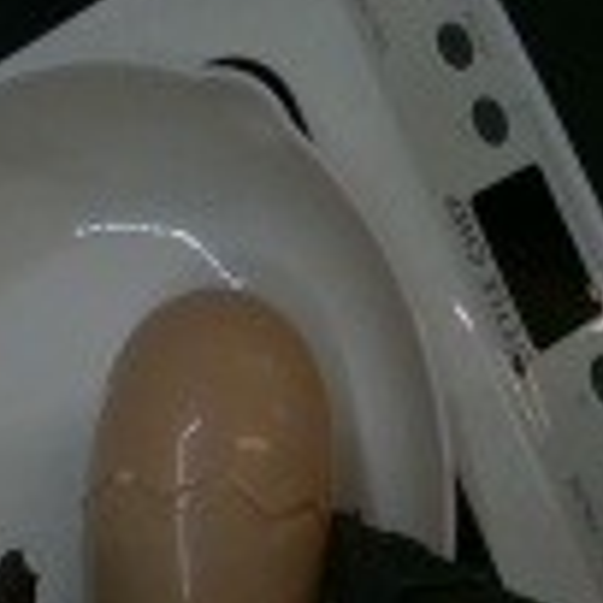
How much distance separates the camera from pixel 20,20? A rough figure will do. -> about 21 cm
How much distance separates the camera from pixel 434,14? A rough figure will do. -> about 21 cm
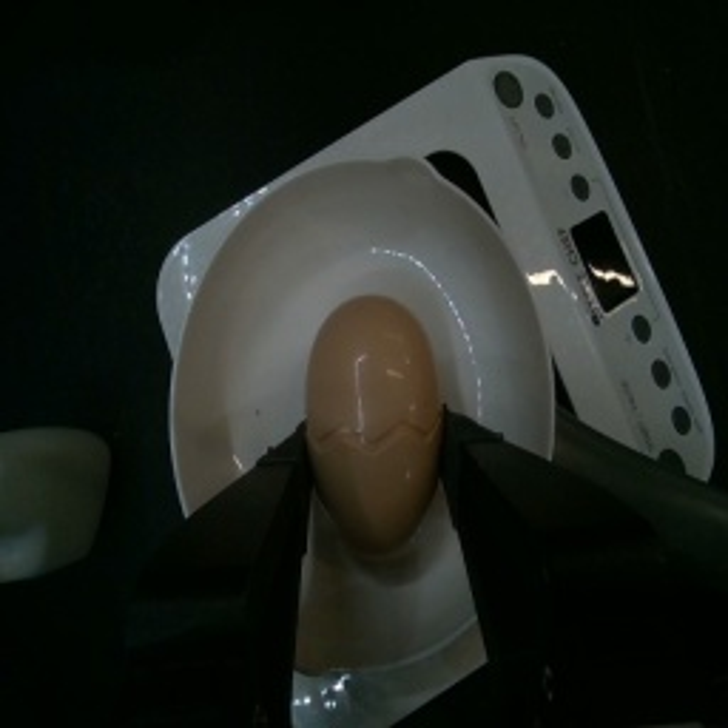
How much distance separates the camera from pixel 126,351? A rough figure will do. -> about 18 cm
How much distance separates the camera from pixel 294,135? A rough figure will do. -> about 19 cm
